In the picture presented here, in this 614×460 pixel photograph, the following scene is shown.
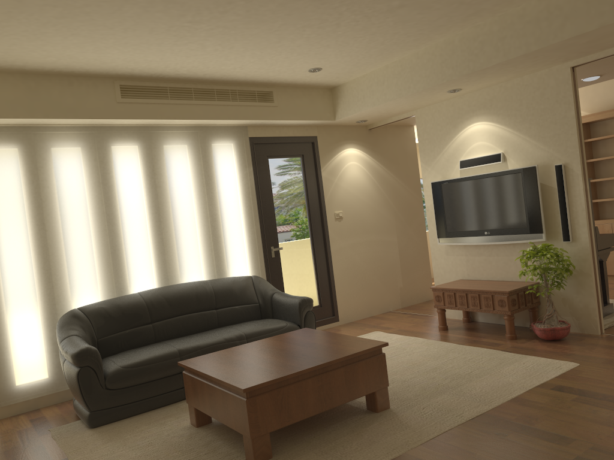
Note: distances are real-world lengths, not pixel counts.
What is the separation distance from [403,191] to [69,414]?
5108 millimetres

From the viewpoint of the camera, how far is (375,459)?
3.09 m

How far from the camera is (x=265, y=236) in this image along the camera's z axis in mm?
6364

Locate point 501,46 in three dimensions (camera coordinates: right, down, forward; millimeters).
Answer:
(1711, -1616, 4675)

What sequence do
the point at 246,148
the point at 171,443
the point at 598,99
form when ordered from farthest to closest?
the point at 598,99, the point at 246,148, the point at 171,443

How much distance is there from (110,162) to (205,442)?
119 inches

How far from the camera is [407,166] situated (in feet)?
25.5

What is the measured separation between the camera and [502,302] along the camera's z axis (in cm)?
526

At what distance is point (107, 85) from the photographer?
5066 mm

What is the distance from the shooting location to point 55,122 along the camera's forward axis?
4.93 meters

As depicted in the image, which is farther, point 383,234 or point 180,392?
point 383,234

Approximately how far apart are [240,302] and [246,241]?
846 millimetres

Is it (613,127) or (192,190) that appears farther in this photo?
(613,127)

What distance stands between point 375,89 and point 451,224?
5.86 feet

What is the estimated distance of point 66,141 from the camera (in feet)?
16.7

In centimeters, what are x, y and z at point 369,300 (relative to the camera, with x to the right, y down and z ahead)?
(85, 96, 722)

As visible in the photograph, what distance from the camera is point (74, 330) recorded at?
15.3 ft

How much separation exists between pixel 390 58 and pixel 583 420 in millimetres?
3874

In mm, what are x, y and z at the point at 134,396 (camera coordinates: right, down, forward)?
(-1410, 1356, 4333)

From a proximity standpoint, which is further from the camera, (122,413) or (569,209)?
(569,209)

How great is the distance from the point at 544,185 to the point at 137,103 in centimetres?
412

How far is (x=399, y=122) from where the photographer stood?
24.3 feet

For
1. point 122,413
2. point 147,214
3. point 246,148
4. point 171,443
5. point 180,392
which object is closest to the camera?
point 171,443
